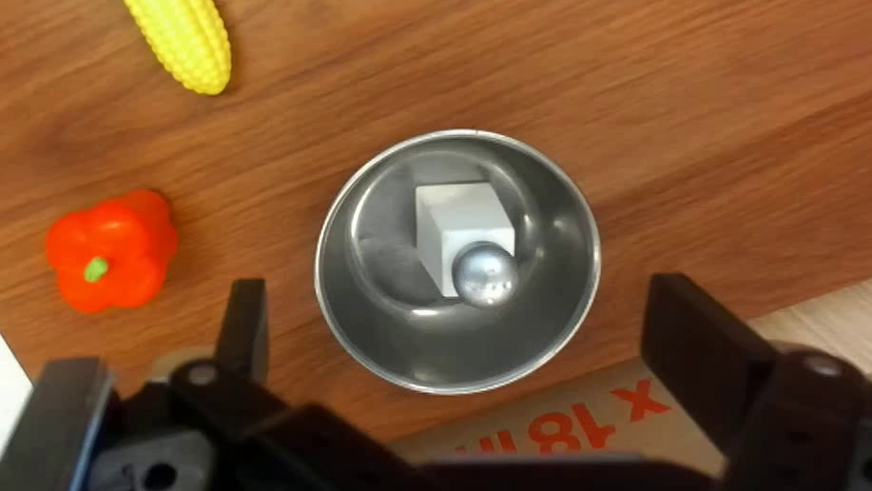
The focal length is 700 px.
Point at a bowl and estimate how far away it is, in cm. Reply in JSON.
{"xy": [444, 356], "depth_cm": 34.2}
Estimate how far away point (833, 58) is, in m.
0.33
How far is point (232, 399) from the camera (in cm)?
11.0
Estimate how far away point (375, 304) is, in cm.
35.3
